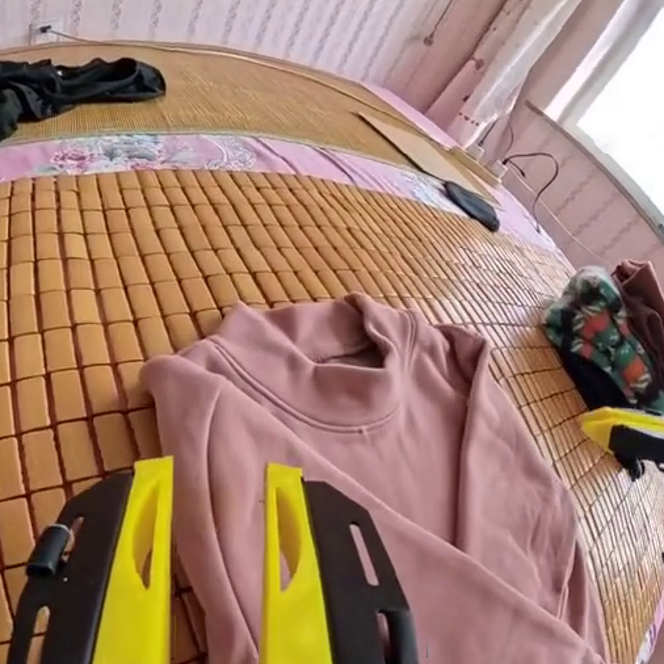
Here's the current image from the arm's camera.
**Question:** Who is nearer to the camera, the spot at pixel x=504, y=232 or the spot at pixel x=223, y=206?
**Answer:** The spot at pixel x=223, y=206.

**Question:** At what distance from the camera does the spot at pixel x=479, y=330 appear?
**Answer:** 50.3 centimeters.

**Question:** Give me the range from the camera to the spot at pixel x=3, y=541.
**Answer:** 12.0 centimeters.

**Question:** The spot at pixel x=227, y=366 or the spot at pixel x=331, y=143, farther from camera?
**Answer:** The spot at pixel x=331, y=143.

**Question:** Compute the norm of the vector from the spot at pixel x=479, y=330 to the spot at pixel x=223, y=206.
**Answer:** 35.1 centimeters.

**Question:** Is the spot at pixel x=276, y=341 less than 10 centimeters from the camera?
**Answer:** No.

